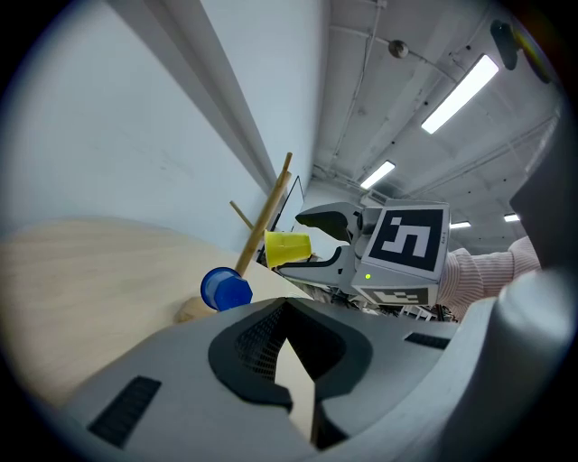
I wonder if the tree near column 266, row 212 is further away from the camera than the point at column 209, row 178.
no
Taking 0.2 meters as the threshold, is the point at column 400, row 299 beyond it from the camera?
no
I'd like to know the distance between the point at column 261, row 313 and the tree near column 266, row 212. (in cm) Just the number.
17.8
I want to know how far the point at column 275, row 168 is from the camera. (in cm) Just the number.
131.1
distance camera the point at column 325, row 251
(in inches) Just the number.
159.1
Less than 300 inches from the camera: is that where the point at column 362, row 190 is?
yes
